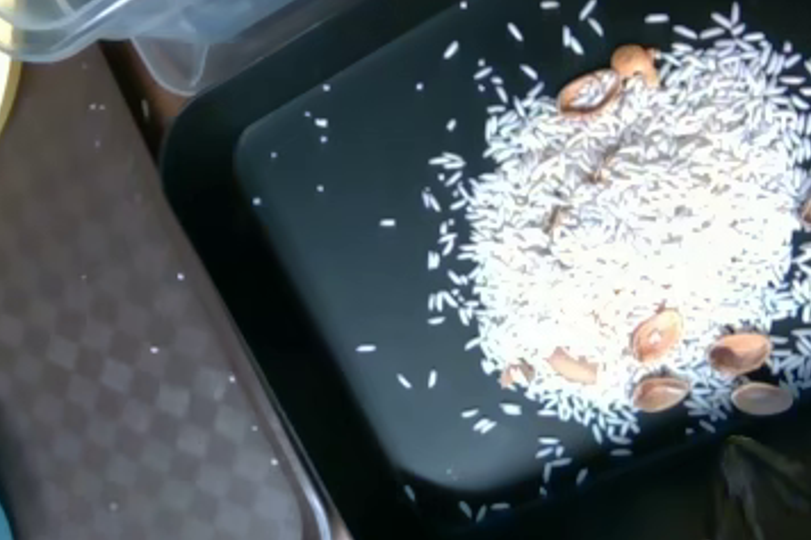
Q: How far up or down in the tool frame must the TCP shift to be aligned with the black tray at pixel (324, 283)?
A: Down 57 mm
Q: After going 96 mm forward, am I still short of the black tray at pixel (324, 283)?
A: Yes
